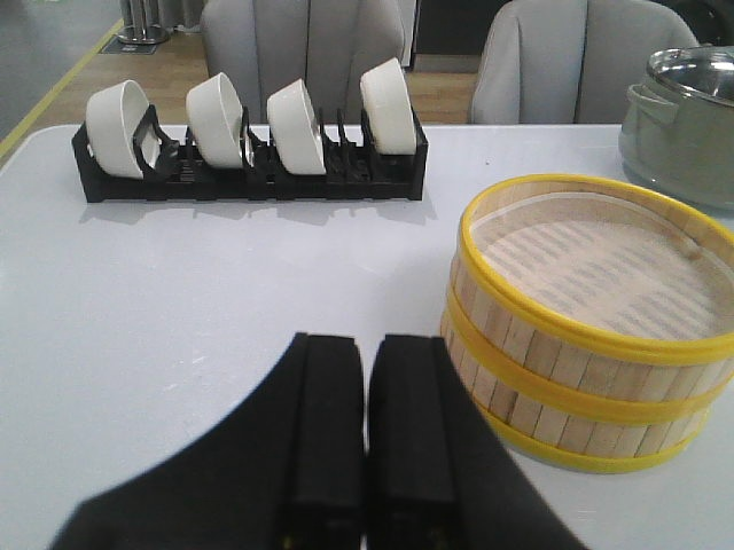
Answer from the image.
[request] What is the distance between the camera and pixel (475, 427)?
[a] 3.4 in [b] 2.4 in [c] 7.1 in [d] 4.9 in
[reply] [a]
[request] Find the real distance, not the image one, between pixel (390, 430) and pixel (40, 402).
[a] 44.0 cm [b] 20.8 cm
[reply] [a]
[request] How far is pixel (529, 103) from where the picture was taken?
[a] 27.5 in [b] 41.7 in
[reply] [b]
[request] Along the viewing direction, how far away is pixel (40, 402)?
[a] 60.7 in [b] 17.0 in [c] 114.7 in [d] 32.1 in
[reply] [b]
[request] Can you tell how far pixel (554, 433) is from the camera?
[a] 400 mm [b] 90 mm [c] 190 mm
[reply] [a]
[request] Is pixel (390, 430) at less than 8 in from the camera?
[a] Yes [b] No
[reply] [a]
